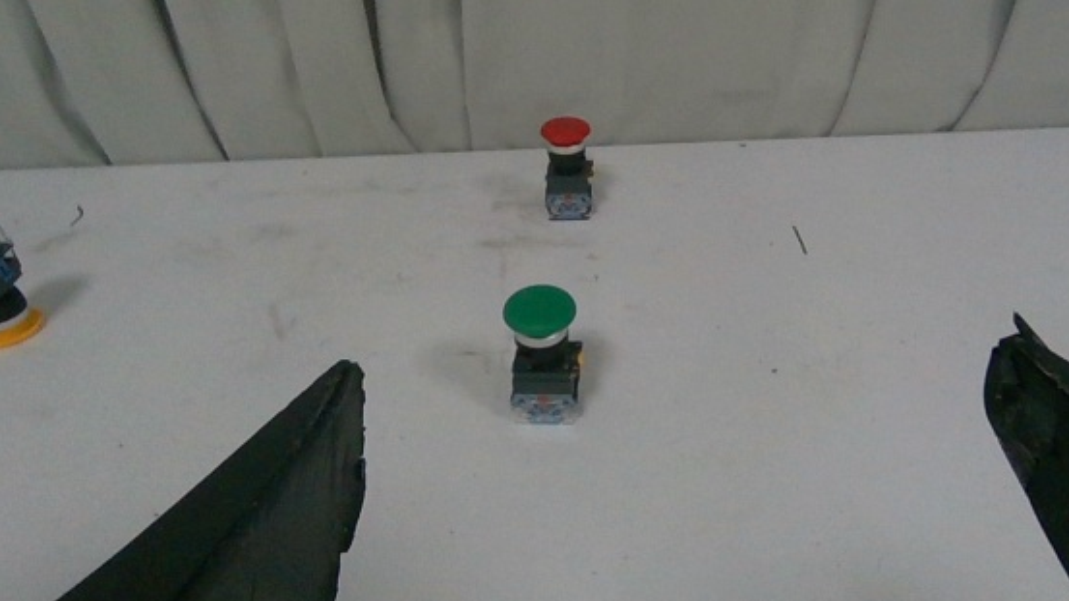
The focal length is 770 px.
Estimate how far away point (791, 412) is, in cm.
43.6
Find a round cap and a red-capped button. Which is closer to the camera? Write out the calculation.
Round cap: at (538, 312), depth ≈ 40.1 cm
Red-capped button: at (565, 132), depth ≈ 58.2 cm
Comparison: 40.1 < 58.2
Closer: round cap
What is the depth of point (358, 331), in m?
0.507
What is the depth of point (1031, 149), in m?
0.688
